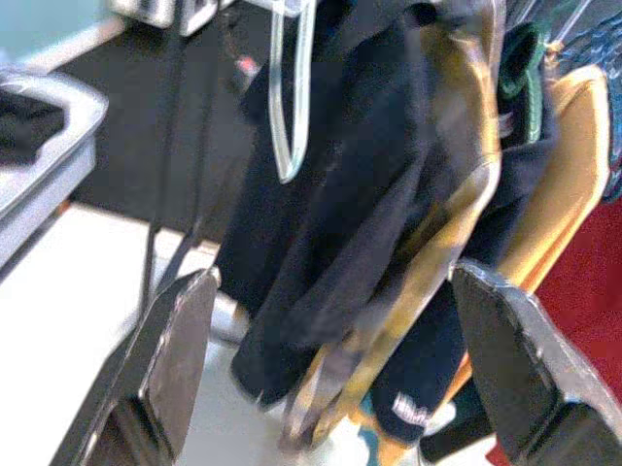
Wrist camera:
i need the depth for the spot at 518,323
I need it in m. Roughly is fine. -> ~0.08m
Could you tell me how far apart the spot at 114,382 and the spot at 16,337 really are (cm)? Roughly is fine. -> ~99cm
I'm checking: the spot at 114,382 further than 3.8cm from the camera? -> yes
